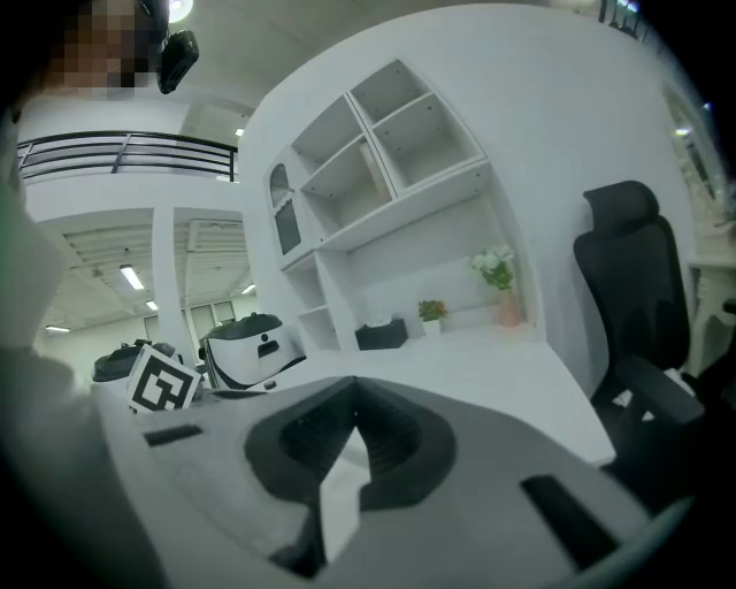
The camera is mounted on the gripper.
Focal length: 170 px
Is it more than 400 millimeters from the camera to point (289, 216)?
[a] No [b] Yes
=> b
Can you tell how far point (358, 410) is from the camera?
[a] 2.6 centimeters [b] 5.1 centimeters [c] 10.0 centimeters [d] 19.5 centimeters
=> c
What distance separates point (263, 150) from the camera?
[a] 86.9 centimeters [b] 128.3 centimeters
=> b
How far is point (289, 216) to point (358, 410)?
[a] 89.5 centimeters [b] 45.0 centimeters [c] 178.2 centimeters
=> a
